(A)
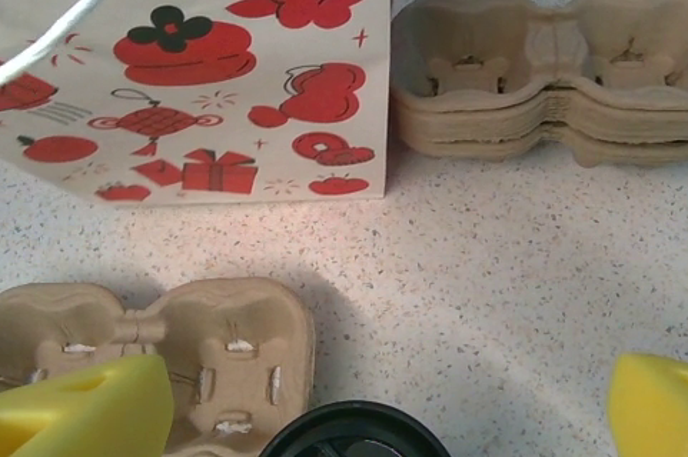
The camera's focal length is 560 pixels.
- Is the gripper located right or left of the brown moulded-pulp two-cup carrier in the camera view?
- left
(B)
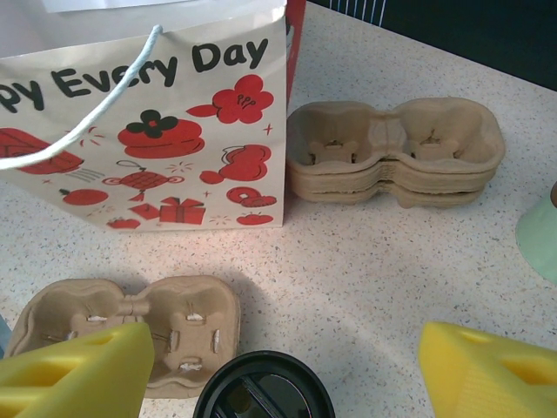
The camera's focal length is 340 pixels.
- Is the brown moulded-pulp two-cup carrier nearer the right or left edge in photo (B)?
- right
